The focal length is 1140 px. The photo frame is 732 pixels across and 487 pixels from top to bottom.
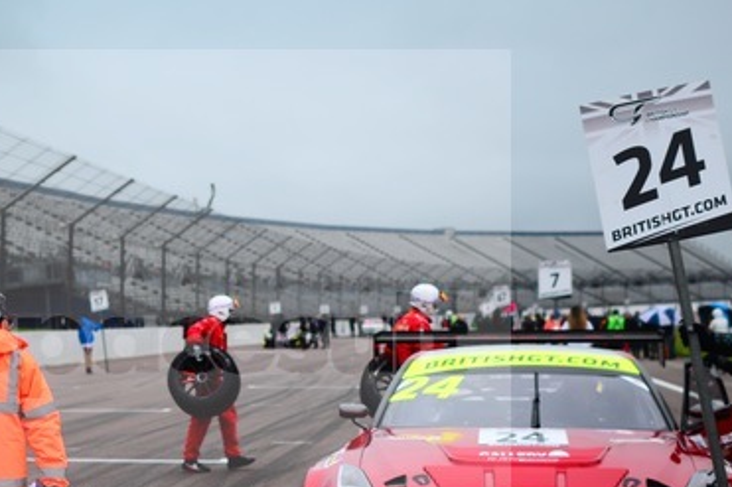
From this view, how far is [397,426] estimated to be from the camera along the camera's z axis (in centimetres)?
560

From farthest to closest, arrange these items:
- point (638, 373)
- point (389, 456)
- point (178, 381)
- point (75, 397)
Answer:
1. point (75, 397)
2. point (178, 381)
3. point (638, 373)
4. point (389, 456)

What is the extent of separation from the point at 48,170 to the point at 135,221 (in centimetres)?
1281

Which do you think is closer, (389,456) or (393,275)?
(389,456)

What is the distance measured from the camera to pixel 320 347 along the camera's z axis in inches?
1831

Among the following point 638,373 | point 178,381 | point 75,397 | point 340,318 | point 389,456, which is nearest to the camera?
point 389,456

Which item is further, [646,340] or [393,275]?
[393,275]

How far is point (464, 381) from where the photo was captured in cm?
604

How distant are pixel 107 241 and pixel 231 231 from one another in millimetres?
13378

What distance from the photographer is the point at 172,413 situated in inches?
625

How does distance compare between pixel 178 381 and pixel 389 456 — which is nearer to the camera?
pixel 389 456

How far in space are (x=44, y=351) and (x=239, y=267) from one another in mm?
20749

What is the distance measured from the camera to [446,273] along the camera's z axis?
76.0m

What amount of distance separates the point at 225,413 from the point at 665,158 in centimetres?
625

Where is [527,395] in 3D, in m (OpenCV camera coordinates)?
(0.80, 0.77, 5.83)

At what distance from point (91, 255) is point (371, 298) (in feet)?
103

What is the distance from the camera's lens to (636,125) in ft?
15.6

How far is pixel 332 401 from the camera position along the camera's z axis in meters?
18.3

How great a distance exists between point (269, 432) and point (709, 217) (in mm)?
9458

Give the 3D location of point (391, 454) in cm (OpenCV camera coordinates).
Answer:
(11, 93, 497)

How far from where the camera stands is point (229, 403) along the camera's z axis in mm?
10058

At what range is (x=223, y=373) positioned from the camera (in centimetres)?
1009

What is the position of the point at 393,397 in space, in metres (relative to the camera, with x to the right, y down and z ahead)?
(0.14, 0.82, 6.03)
